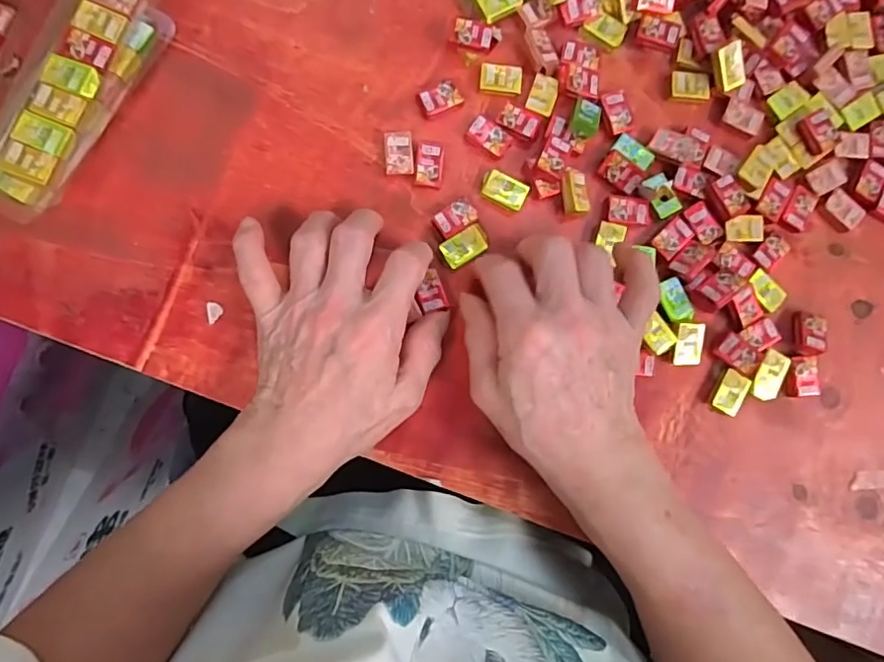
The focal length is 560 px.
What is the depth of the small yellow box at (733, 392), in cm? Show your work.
Edge pixels: (740, 373), (721, 412)
Actual size: about 2.7 cm
Size in pixels = sqrt((740 - 721)^2 + (412 - 373)^2) = 43 px
Depth = focal length * actual size / size in pixels = 560 * 2.7 / 43 = 35.2 cm
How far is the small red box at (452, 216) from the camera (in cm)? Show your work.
Edge pixels: (436, 229), (474, 207)
Actual size: about 2.6 cm
Size in pixels = sqrt((474 - 436)^2 + (229 - 207)^2) = 44 px
Depth = focal length * actual size / size in pixels = 560 * 2.6 / 44 = 33.1 cm
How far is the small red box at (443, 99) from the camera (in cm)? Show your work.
Edge pixels: (422, 108), (458, 90)
Actual size: about 2.5 cm
Size in pixels = sqrt((458 - 422)^2 + (108 - 90)^2) = 40 px
Depth = focal length * actual size / size in pixels = 560 * 2.5 / 40 = 35.0 cm
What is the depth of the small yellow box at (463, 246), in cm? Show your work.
Edge pixels: (443, 259), (485, 233)
Actual size: about 3.0 cm
Size in pixels = sqrt((485 - 443)^2 + (259 - 233)^2) = 49 px
Depth = focal length * actual size / size in pixels = 560 * 3.0 / 49 = 34.3 cm
